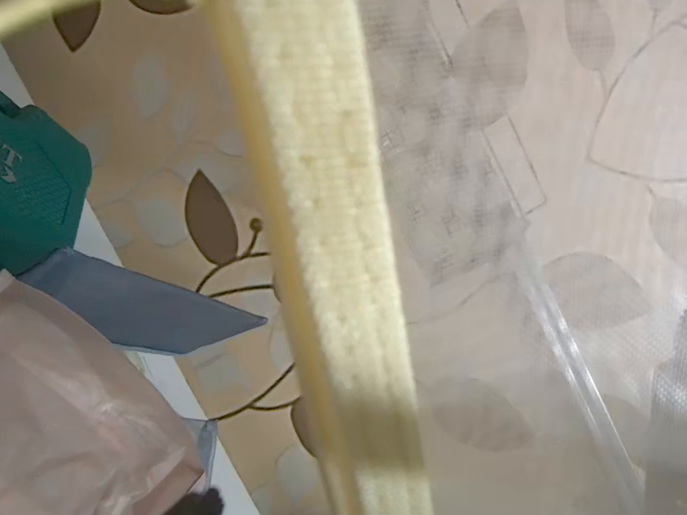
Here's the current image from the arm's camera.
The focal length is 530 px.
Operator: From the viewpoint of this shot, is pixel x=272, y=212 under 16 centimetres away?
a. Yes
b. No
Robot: a
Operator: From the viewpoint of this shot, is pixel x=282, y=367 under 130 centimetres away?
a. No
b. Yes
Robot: b
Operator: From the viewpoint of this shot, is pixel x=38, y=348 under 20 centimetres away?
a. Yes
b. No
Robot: b
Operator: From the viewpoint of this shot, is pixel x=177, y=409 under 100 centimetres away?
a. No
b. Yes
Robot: b
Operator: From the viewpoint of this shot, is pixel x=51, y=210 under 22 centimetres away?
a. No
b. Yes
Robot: a
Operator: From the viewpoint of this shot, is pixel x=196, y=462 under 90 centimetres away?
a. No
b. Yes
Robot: b
